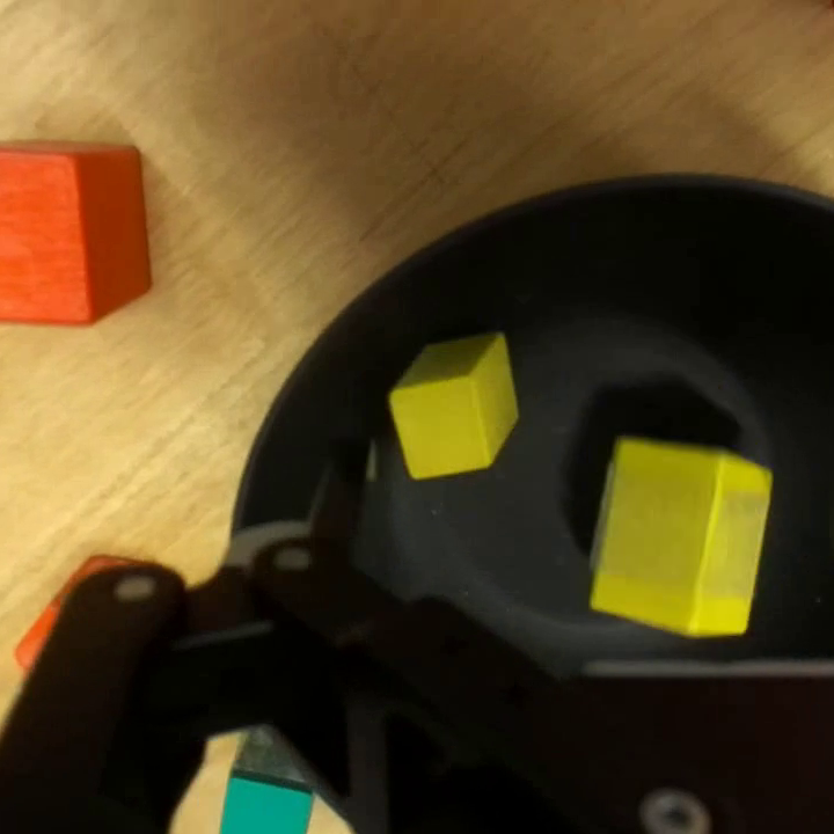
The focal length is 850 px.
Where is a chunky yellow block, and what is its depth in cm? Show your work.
Location: (678, 540)
Edge pixels: (663, 629), (695, 446)
Apparent size = sqrt((695 - 663)^2 + (629 - 446)^2) = 186 px
Actual size ≈ 4.3 cm
Depth = focal length * actual size / apparent size = 850 * 4.3 / 186 = 19.7 cm
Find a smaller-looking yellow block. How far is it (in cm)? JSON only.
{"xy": [454, 407], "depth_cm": 18.8}
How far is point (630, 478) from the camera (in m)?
0.201
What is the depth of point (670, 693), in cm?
9.1
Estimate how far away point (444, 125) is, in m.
0.208
